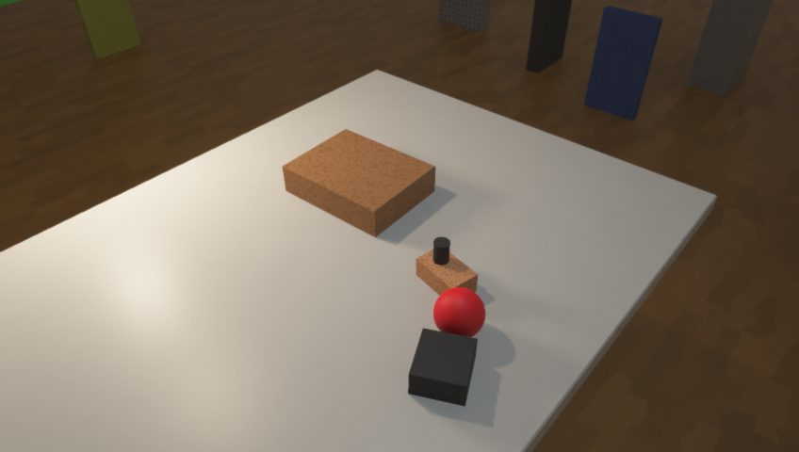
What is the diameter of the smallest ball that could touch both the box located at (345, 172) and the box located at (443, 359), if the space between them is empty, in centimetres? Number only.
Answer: 19.3
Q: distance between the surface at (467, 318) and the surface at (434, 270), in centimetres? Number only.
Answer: 9.7
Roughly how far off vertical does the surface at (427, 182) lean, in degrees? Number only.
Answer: 0
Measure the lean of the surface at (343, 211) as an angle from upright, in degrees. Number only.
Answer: 0
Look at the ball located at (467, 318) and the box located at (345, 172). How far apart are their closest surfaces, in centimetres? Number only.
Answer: 16.0
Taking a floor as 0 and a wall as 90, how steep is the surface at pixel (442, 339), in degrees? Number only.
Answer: 0
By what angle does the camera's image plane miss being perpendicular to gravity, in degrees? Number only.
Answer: 51
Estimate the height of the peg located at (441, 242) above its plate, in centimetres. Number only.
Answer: 2.8
